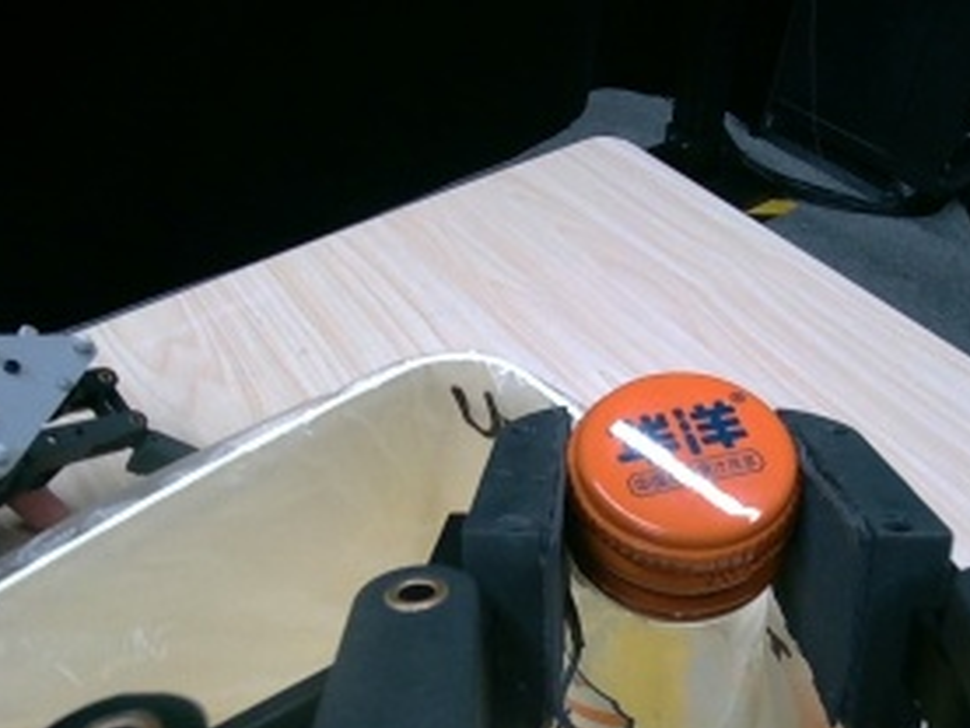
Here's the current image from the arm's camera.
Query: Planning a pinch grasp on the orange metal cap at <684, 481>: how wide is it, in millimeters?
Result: 25 millimeters
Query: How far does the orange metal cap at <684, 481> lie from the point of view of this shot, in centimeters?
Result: 8.5 centimeters
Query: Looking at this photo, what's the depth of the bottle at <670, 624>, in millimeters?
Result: 89 millimeters
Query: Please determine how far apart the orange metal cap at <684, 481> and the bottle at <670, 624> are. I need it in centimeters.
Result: 1.8 centimeters
